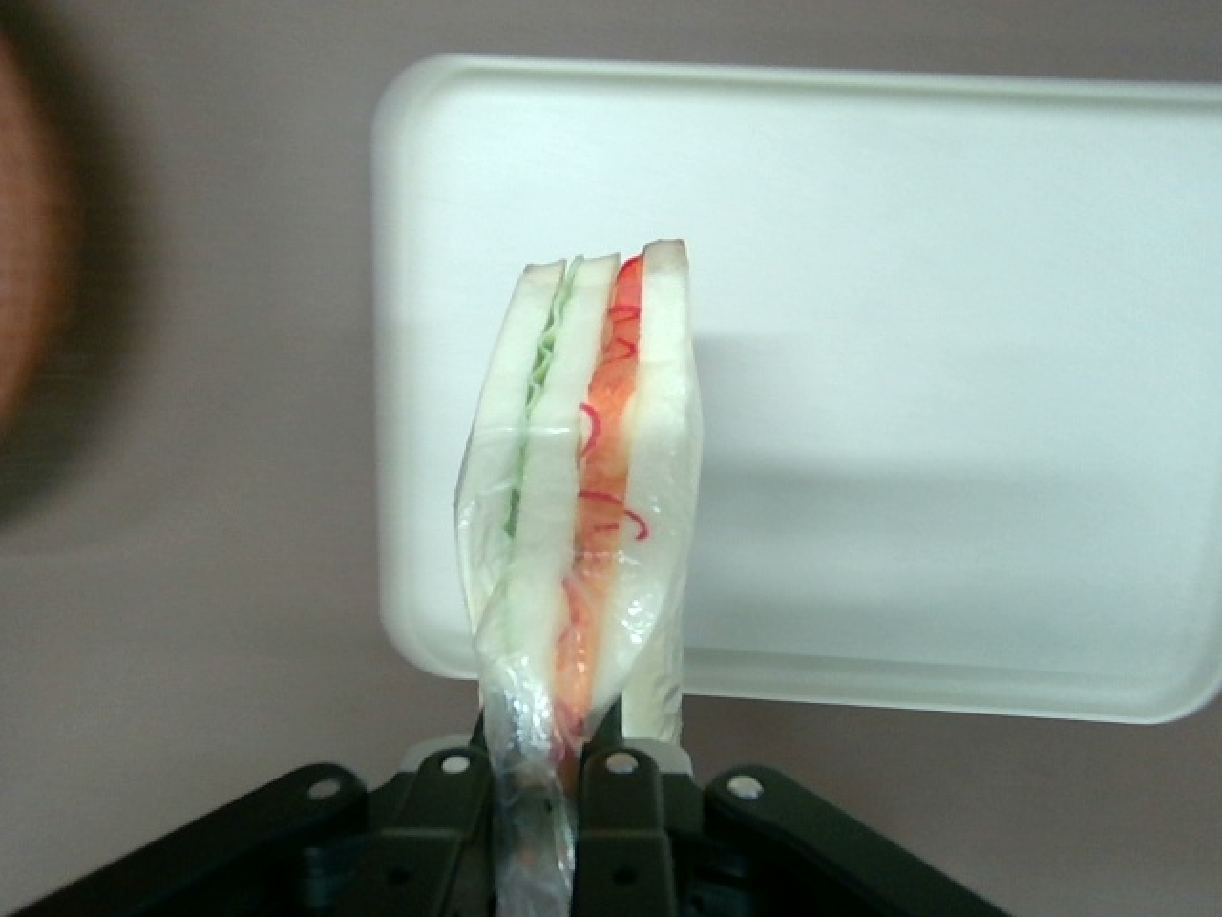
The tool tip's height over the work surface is 17.5 centimetres.
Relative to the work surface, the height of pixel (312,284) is 0.0 centimetres.
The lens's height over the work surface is 32.3 centimetres.
